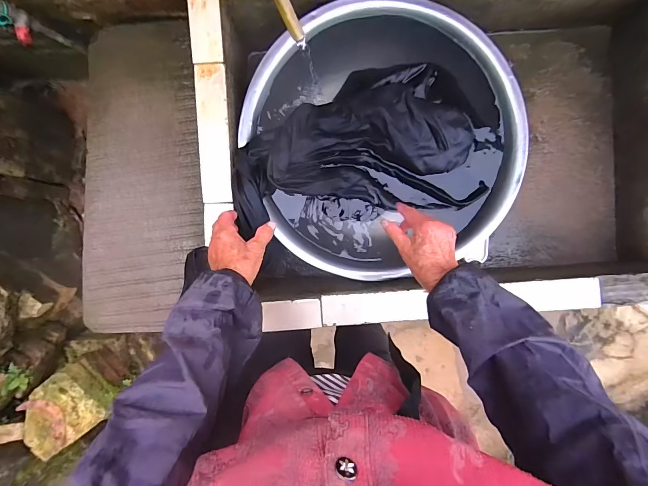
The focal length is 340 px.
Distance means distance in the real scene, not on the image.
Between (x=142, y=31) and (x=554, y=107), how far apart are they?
36.10 inches

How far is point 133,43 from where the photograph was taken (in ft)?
2.374

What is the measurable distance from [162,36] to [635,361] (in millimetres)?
1838

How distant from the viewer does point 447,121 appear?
23.64 inches

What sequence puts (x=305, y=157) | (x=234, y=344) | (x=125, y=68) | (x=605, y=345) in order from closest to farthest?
(x=234, y=344) → (x=305, y=157) → (x=125, y=68) → (x=605, y=345)

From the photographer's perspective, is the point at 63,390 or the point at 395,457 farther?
the point at 63,390

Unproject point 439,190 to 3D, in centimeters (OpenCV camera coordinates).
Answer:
(21.7, -9.9, 63.5)

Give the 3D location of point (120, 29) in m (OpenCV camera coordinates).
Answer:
(-0.438, -0.460, 0.728)

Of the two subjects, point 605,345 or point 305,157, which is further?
point 605,345

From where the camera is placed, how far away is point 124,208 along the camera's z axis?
0.667 metres

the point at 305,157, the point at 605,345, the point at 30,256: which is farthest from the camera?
the point at 605,345

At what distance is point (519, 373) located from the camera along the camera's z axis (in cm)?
30.2

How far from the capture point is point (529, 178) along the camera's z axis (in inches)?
29.63

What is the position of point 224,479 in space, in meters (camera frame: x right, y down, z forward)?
(-0.057, 0.136, 0.194)

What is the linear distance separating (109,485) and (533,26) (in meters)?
1.034

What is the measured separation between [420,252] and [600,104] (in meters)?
0.662

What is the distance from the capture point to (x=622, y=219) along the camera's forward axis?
73.0cm

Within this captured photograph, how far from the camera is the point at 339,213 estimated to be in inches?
26.42

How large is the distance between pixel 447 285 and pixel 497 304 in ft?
0.187

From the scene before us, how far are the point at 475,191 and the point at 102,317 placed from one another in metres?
0.741

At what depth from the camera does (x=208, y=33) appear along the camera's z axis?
22.84 inches

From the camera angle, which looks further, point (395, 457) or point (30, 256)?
point (30, 256)

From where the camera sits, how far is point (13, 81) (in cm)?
114.1
